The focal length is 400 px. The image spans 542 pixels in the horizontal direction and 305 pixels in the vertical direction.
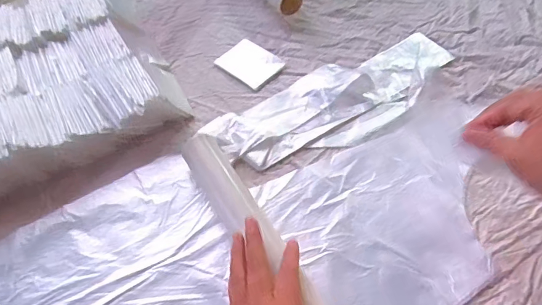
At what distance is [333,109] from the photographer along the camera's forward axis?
19.52 inches

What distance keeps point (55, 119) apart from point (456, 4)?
58.0 cm

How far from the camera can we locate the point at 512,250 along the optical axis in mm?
390

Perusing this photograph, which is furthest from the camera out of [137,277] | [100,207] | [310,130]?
[310,130]

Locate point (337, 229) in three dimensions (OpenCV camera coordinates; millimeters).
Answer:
(68, 79, 410)

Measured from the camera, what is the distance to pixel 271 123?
479 mm

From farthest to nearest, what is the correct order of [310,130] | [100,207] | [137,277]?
[310,130] → [100,207] → [137,277]

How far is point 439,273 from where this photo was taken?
37.9 cm

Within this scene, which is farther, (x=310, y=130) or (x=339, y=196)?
(x=310, y=130)

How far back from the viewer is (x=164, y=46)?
57.9cm

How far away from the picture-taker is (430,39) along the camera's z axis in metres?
0.571

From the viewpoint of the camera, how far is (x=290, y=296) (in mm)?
311

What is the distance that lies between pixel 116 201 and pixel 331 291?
245 mm

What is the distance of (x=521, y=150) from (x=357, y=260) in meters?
0.173

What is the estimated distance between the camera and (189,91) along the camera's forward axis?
52.9 cm

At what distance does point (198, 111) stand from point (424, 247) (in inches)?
12.01

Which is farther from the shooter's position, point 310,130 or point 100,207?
point 310,130

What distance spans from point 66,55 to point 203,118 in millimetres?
198

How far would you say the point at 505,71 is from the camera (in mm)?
531

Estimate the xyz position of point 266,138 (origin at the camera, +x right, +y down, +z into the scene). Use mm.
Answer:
(-5, -16, 470)

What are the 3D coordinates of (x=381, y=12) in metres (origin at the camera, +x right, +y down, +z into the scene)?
(0.169, -0.214, 0.615)

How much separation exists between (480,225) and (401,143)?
120 mm

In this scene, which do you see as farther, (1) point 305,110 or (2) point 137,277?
(1) point 305,110
